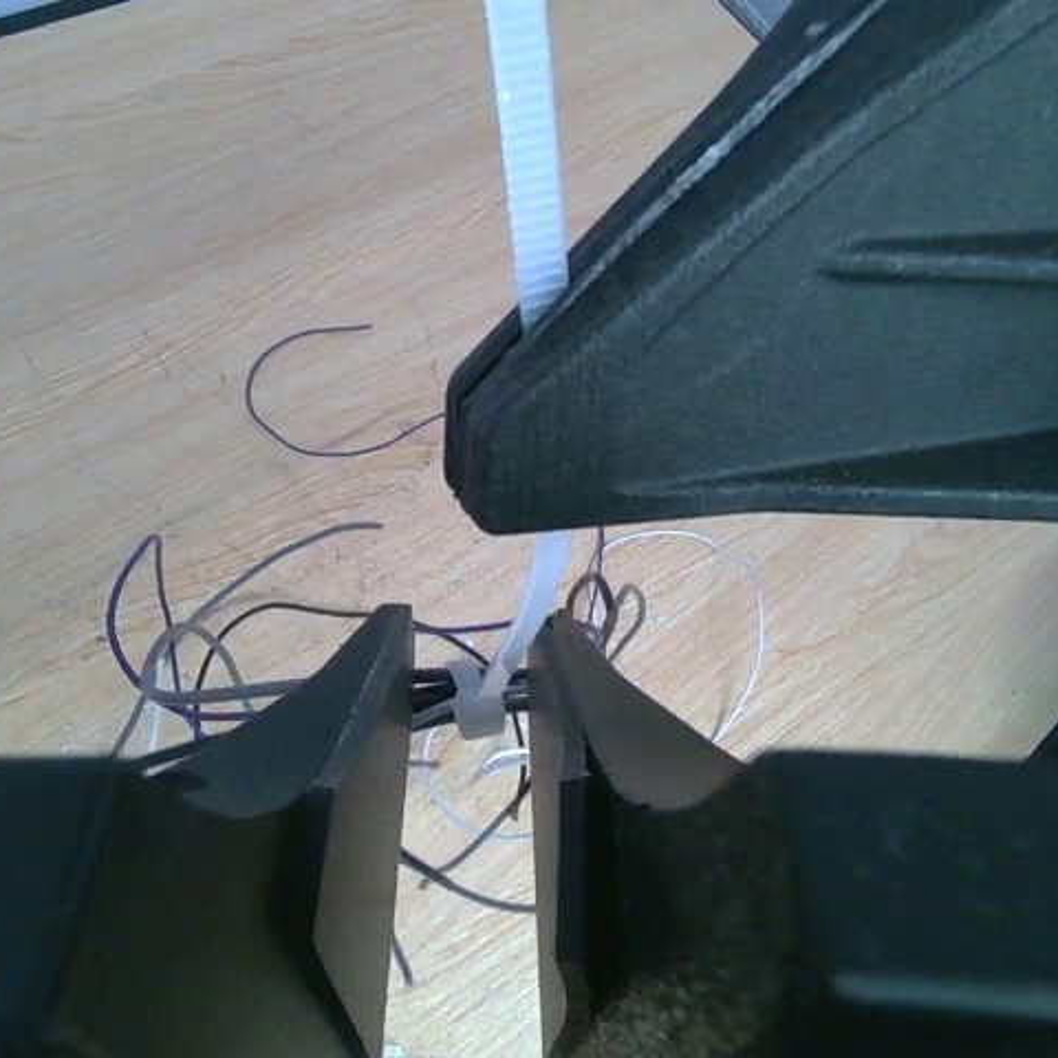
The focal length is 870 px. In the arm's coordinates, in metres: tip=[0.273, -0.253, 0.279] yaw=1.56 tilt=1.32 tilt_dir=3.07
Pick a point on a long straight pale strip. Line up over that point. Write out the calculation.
Long straight pale strip: at (521, 54)
Where the gripper would land: (428, 635)
Gap right in the image ≈ -0.009 m, after correcting for the viewing angle (in raw pixels, the point is right of the landing spot)
Gap up in the image ≈ 0.017 m
Image right, in the arm's axes = (cos(yaw), sin(yaw)) = (cos(1.56), sin(1.56)) = (0.011, 1.000)
Image up, in the arm's axes = (-sin(yaw), cos(yaw)) = (-1.000, 0.011)
Move = gap right * image right + gap up * image up = -0.009 * (0.011, 1.000) + 0.017 * (-1.000, 0.011) = (-0.017, -0.009) m
Target = tip + move = (0.273, -0.253) + (-0.017, -0.009) = (0.256, -0.262) m
Distance to move = sqrt((-0.017)^2 + (-0.009)^2) = 0.019 m
Lined up already (within 0.02 m)? 0.019 < 0.02, so yes
